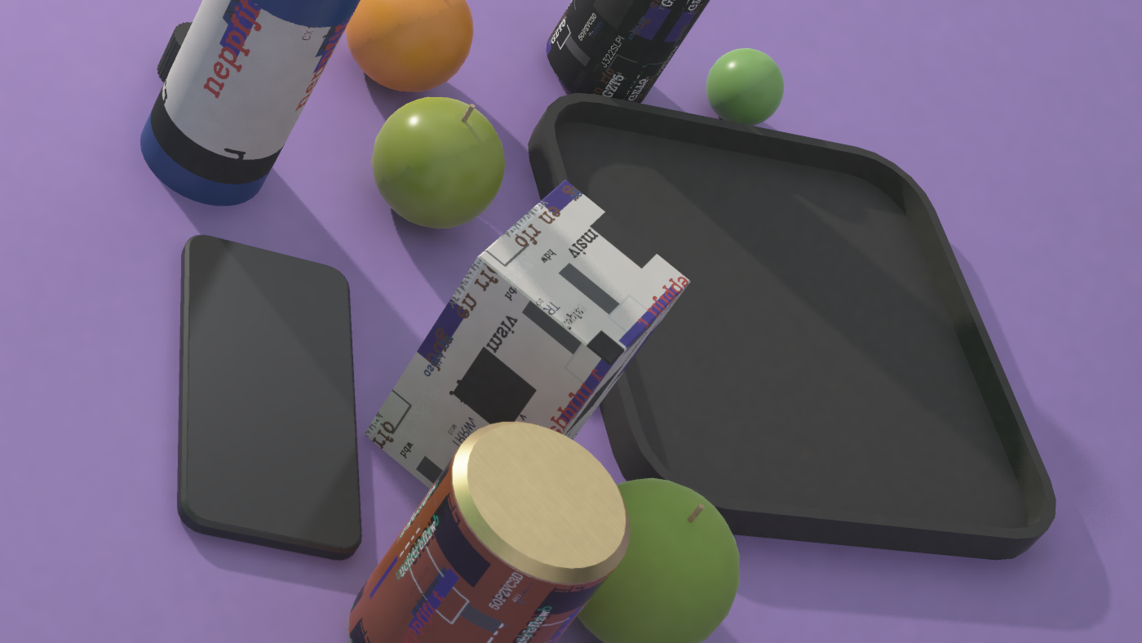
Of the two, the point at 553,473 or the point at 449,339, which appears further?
the point at 449,339

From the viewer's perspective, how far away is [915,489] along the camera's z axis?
3.658 feet

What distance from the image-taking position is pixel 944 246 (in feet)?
4.05

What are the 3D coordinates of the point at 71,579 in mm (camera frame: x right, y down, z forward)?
(-190, 98, 858)

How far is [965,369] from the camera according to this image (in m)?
1.20

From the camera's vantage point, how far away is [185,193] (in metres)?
1.02

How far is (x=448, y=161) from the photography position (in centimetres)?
103.9

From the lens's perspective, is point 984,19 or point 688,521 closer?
point 688,521

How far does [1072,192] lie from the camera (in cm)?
137.0

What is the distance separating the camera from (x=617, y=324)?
909 millimetres

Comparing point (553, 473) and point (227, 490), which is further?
point (227, 490)

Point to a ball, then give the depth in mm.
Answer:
(745,86), 1221 mm

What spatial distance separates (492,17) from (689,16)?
11.6cm

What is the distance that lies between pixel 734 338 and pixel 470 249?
143 mm

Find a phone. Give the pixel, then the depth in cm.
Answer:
(267,401), 95.0 cm

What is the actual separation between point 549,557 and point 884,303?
0.43 m

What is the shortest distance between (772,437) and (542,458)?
0.26 meters

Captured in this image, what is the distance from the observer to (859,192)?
126.0 centimetres

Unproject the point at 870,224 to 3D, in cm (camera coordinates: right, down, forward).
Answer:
(16.5, -5.3, 124.5)
